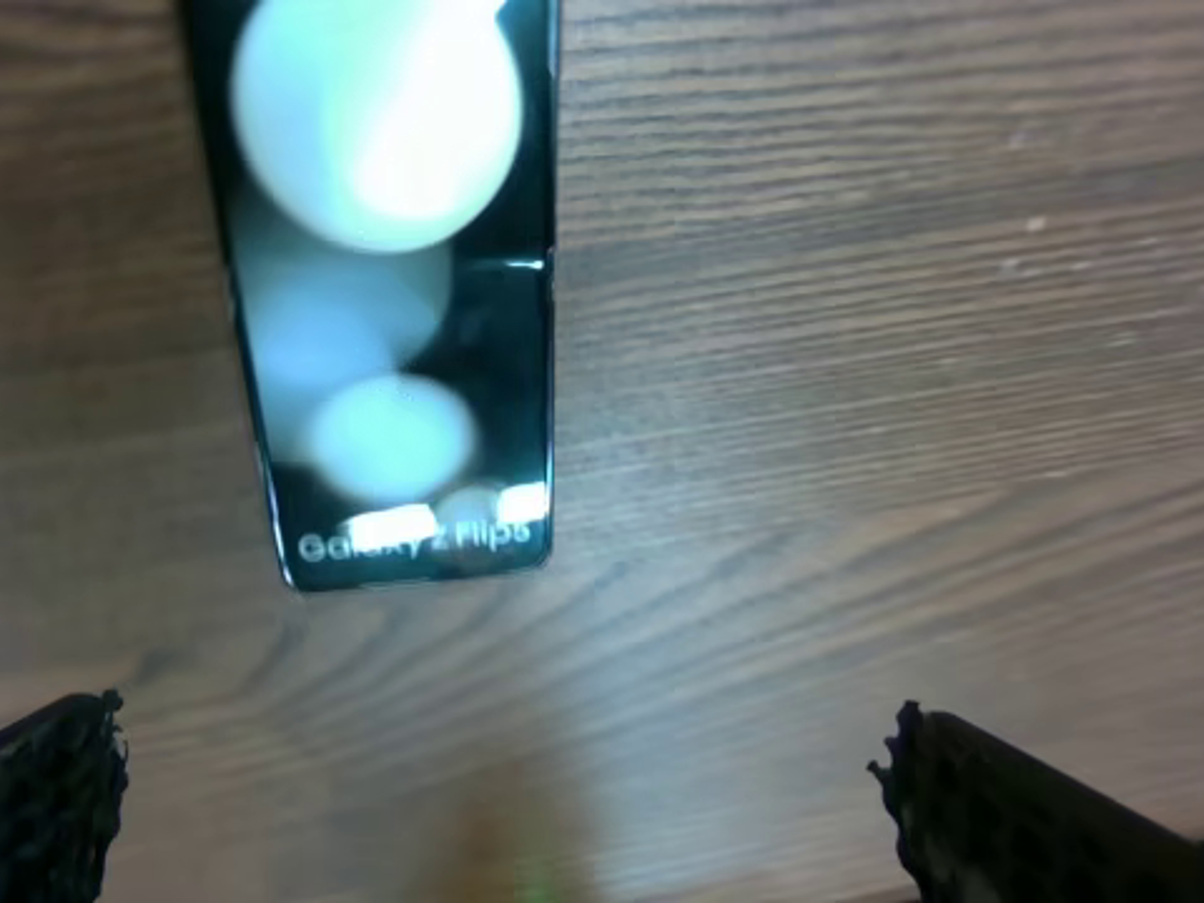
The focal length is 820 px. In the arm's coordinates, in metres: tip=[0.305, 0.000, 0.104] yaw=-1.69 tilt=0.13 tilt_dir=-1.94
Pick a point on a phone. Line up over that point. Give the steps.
Phone: pixel (377, 159)
Spot straight below the gripper: (455, 379)
Offset right in the picture ≈ -0.015 m
Offset up in the picture ≈ 0.050 m
Picture right, in the arm's axes = (cos(yaw), sin(yaw)) = (cos(-1.69), sin(-1.69)) = (-0.119, -0.993)
Picture up, in the arm's axes = (-sin(yaw), cos(yaw)) = (0.993, -0.119)
Move = offset right × picture right + offset up × picture up = -0.015 × (-0.119, -0.993) + 0.050 × (0.993, -0.119) = (0.051, 0.009) m
Goal = tip + move = (0.305, 0.000) + (0.051, 0.009) = (0.356, 0.009) m
Length of the move = √(0.051² + 0.009²) = 0.052 m
Lined up before the move (within 0.02 m)? 0.052 ≥ 0.02, so no
